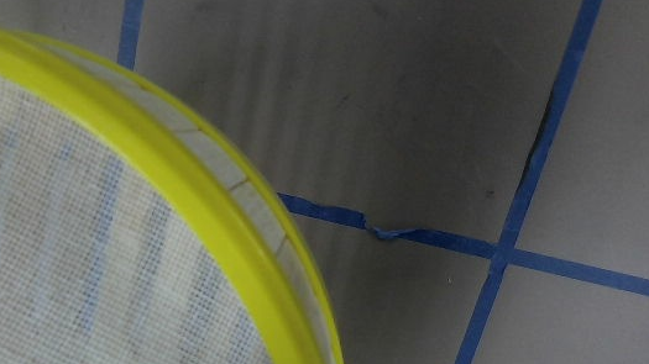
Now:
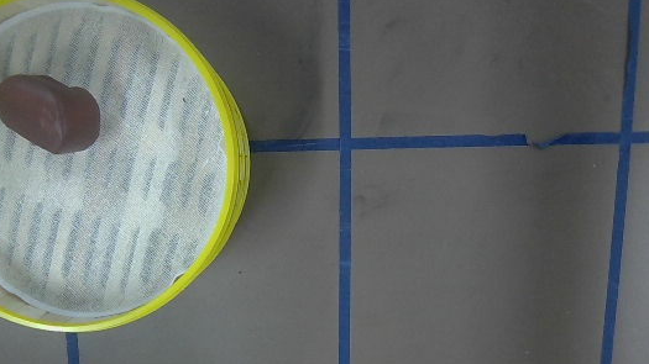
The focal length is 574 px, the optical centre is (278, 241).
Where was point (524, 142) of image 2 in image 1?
[360, 224]
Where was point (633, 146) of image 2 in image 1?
[510, 268]
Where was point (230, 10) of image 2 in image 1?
out of view
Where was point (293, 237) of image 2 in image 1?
hidden
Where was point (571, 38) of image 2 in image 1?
[462, 96]
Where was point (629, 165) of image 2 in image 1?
[498, 292]
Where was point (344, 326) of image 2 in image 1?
out of view
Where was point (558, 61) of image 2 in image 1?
[434, 123]
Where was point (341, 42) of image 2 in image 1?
[128, 14]
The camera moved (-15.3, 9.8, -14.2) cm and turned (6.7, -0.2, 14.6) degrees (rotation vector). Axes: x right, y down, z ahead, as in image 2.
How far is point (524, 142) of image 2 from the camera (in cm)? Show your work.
Match in image 1: (360, 224)
Lens distortion: small
Without the rotation = (360, 224) rotated by (-6.7, 0.2, -14.6) degrees = (364, 270)
Shift in x = 364 - 524 = -160 px
Pixels from centre = 364 - 278 = 86 px
Depth = (focal length · move right - pixels from centre · move ahead) / shift = (574 · (-15.3) - 86 · (-14.2)) / (-160) = (-8782.2 - (-1221.2)) / (-160) = -7561 / (-160) = 47.3 cm
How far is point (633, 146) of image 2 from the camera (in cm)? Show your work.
Match in image 1: (510, 268)
Lens distortion: small
Without the rotation = (510, 268) rotated by (-6.7, 0.2, -14.6) degrees = (522, 275)
Shift in y = 275 - 146 = 129 px
Pixels from centre = 275 - 241 = 34 px
Depth = (focal length · move down - pixels from centre · move ahead) / shift = (574 · 9.8 - 34 · (-14.2)) / 129 = (5625.2 - (-482.8)) / 129 = 6108 / 129 = 47.3 cm
